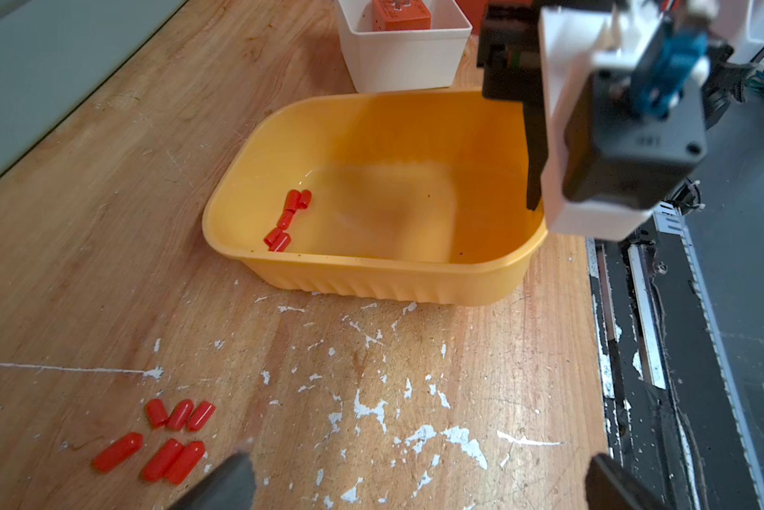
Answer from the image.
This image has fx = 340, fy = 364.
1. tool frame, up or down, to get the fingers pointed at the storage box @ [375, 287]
down
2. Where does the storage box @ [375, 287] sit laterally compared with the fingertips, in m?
0.028 meters to the left
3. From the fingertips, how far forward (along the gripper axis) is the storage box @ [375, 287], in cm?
15.5 centimeters
